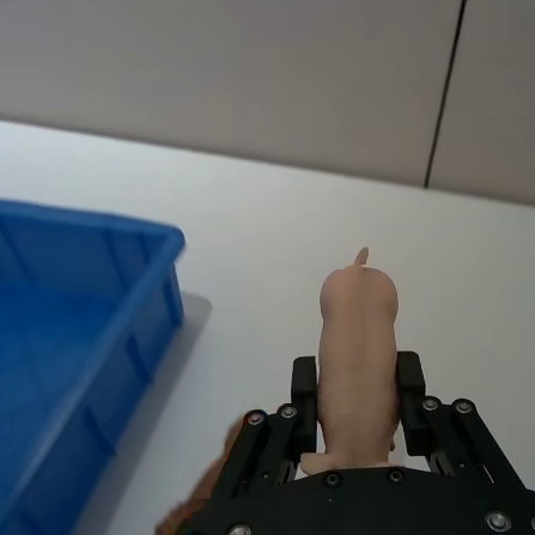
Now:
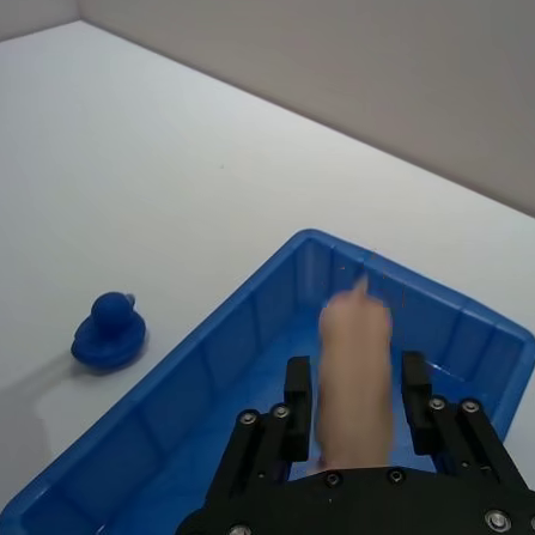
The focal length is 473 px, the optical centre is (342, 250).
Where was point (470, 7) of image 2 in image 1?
out of view
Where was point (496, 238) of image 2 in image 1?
[196, 182]
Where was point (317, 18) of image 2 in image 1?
out of view
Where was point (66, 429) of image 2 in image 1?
out of view
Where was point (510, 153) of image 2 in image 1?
[190, 102]
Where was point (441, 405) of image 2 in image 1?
on the gripper
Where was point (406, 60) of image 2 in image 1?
[60, 31]
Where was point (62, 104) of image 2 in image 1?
out of view
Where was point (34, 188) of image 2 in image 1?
out of view
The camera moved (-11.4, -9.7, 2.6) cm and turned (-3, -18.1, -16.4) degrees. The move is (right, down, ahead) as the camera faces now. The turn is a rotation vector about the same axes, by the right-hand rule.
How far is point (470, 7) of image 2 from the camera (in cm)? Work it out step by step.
Same point in image 1: out of view, so can't triangulate
Depth ≈ 40.7 cm
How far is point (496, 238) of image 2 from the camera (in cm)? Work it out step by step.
Same point in image 1: (196, 182)
Lens distortion: small
Without the rotation = (196, 182) rotated by (3, 18.1, 16.4) degrees = (375, 143)
Parallax in x = 375 - 496 = -121 px
Pixels from centre = 375 - 342 = 33 px
Depth = (focal length × move right - pixels from centre × move ahead) / parallax = (473 × (-11.4) - 33 × 2.6) / (-121) = (-5392.2 - 85.8) / (-121) = -5478 / (-121) = 45.3 cm
